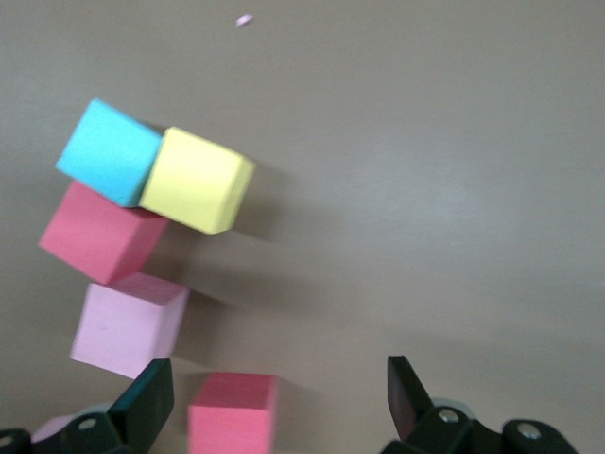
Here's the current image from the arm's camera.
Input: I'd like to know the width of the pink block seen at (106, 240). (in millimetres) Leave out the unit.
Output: 78
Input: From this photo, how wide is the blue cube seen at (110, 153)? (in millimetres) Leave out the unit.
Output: 62
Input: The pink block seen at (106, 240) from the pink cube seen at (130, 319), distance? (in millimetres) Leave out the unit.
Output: 62
